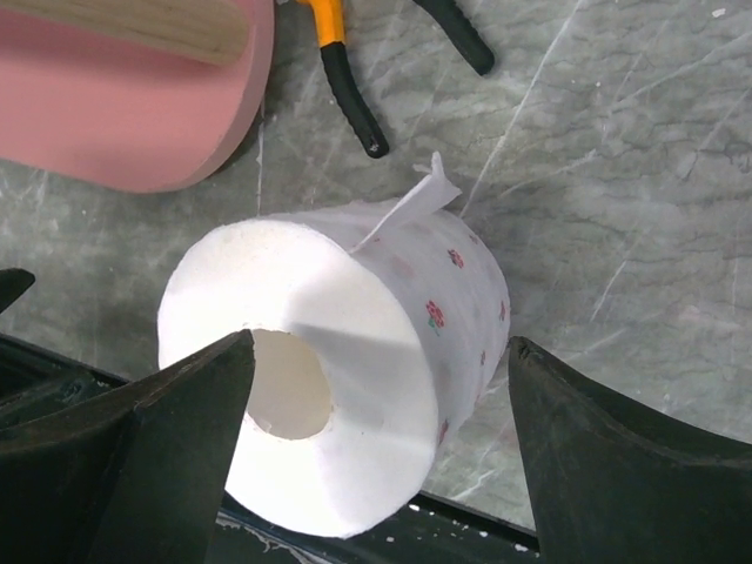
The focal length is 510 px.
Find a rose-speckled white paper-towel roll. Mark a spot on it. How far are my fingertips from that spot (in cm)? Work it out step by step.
Where the fingertips would meet: at (377, 343), depth ≈ 14.9 cm
Rose-speckled white paper-towel roll: at (361, 284), depth ≈ 15.0 cm
Forward = object depth − fingertip depth = 15.0 − 14.9 = 0.1 cm
Right of the fingertips ≈ -0.5 cm
Down from the fingertips ≈ -1.7 cm
Distance = √(forward² + right² + down²) = √(0.1² + (-0.5)² + (-1.7)²) = 1.8 cm
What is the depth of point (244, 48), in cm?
24.8
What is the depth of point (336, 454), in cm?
16.4
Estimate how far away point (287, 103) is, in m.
0.277
